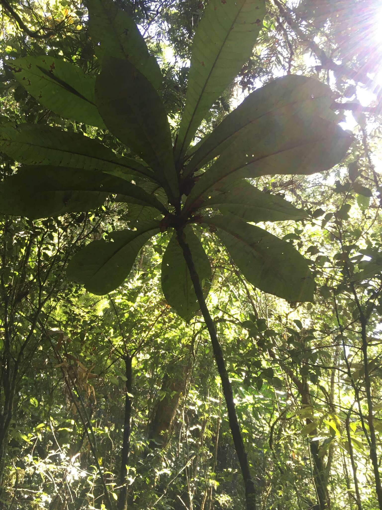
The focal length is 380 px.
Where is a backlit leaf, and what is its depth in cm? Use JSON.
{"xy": [137, 117], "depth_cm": 89.9}
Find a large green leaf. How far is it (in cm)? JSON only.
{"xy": [275, 151], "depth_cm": 95.4}
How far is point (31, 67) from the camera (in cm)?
105.5
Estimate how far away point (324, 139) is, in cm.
93.2
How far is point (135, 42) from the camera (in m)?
1.011
